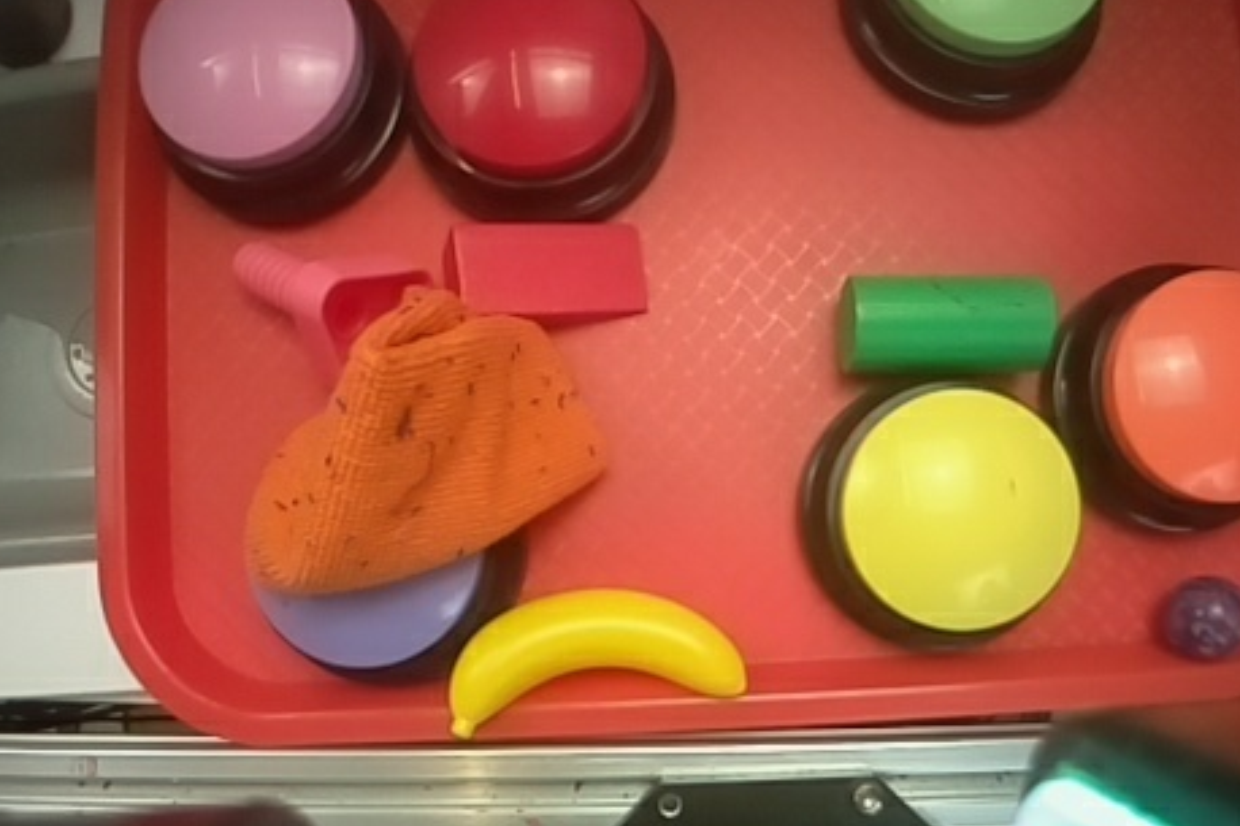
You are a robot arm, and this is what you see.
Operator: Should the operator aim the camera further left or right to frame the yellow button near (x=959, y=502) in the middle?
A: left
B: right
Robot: B
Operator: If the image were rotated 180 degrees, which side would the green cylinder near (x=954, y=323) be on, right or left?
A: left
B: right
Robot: A
